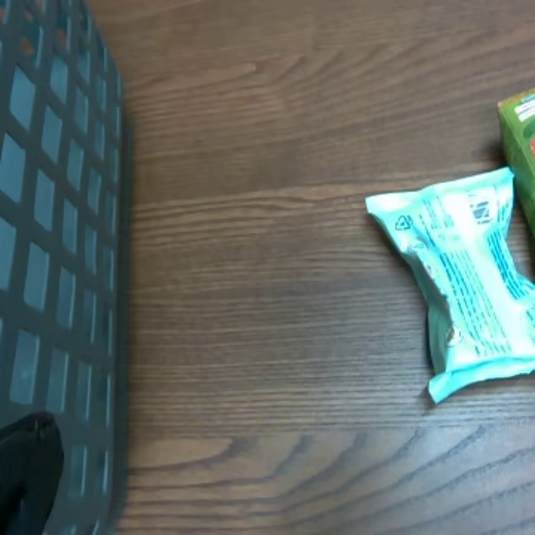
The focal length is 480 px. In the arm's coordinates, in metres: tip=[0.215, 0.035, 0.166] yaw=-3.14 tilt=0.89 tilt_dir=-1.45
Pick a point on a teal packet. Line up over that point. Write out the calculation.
Teal packet: pixel (503, 335)
Where the gripper would land: (350, 470)
Offset right in the picture ~ 0.079 m
Offset up in the picture ~ 0.061 m
Picture right, in the arm's axes = (cos(yaw), sin(yaw)) = (cos(-3.14), sin(-3.14)) = (-1.000, -0.002)
Picture up, in the arm's axes = (-sin(yaw), cos(yaw)) = (0.002, -1.000)
Move = offset right * picture right + offset up * picture up = 0.079 * (-1.000, -0.002) + 0.061 * (0.002, -1.000) = (-0.079, -0.061) m
Goal = tip + move = (0.215, 0.035) + (-0.079, -0.061) = (0.136, -0.026) m
Distance to move = sqrt((-0.079)**2 + (-0.061)**2) = 0.100 m
Lined up to begin with (within 0.02 m)? 0.100 >= 0.02, so no
